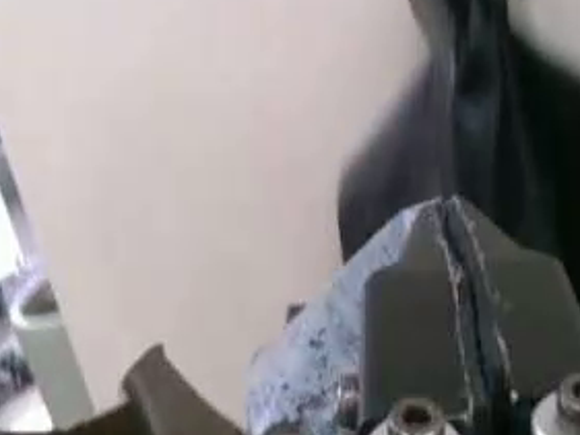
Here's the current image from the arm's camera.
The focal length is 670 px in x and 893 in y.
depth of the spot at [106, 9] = 0.64 meters
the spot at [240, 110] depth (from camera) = 0.58 meters
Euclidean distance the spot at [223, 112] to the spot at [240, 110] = 0.02 meters
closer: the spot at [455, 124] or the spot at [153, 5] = the spot at [455, 124]
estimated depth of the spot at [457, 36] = 0.41 meters
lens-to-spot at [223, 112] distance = 0.59 meters
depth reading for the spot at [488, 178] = 0.41 meters
